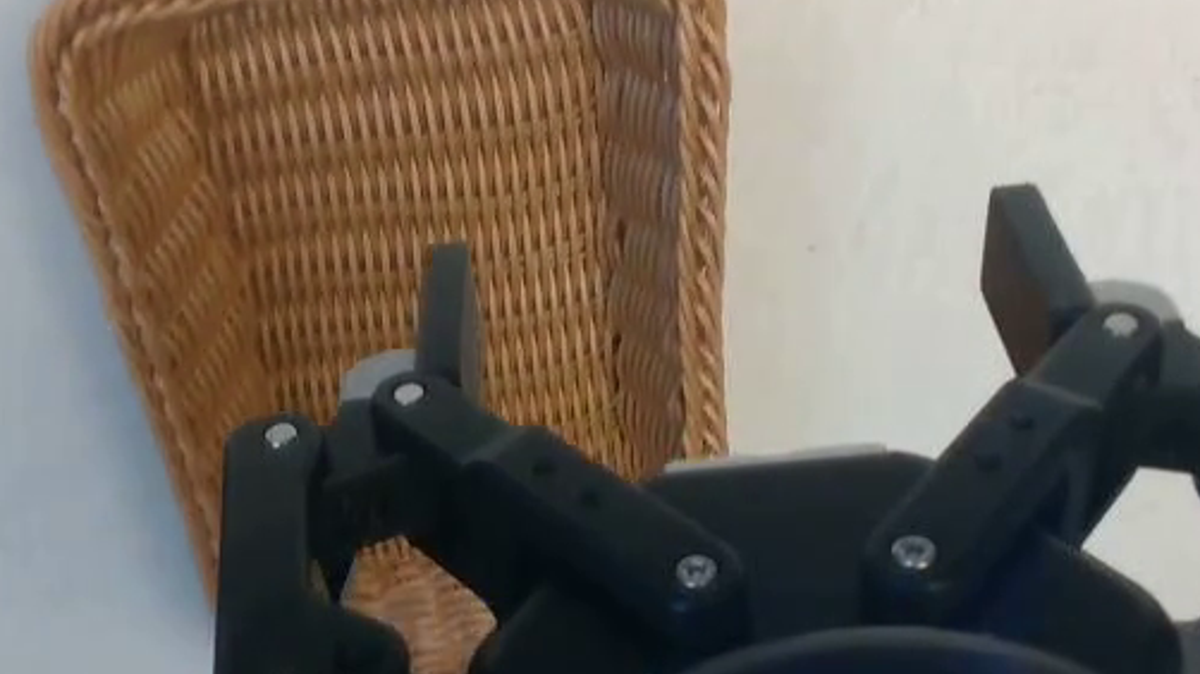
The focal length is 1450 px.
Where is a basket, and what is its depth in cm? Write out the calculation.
Location: (273, 115)
Edges: (105, 293), (725, 130)
Apparent span = sqrt((725 - 105)^2 + (293 - 130)^2) = 641 px
Real span: about 19.1 cm
Depth = focal length * real span / apparent span = 1450 * 19.1 / 641 = 43.2 cm
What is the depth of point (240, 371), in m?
0.508
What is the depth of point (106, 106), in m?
0.422
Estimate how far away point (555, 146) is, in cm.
47.9
